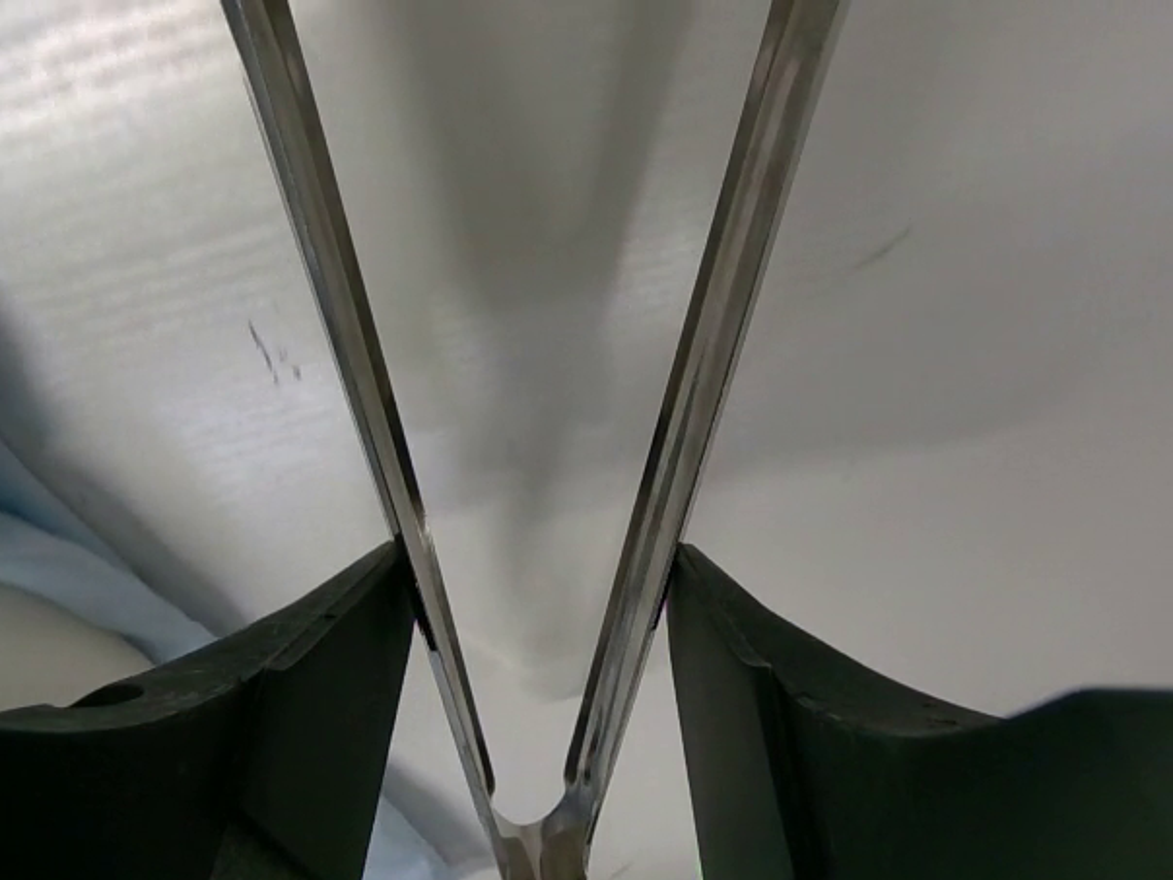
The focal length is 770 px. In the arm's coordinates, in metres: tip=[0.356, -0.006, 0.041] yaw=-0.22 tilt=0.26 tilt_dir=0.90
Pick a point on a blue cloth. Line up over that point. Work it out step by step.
Blue cloth: pixel (0, 529)
Where the gripper would land: (529, 471)
Error right in the image: about -0.105 m
Error up in the image: about 0.005 m (measured parallel to the ground, though from here the point appears below the landing spot)
Image right, in the arm's axes = (cos(yaw), sin(yaw)) = (cos(-0.22), sin(-0.22)) = (0.976, -0.218)
Image up, in the arm's axes = (-sin(yaw), cos(yaw)) = (0.218, 0.976)
Move = error right * image right + error up * image up = -0.105 * (0.976, -0.218) + 0.005 * (0.218, 0.976) = (-0.101, 0.028) m
Goal = tip + move = (0.356, -0.006) + (-0.101, 0.028) = (0.255, 0.022) m
Length of the move = sqrt((-0.101)^2 + 0.028^2) = 0.105 m
Lined up already (within 0.02 m)? 0.105 >= 0.02, so no
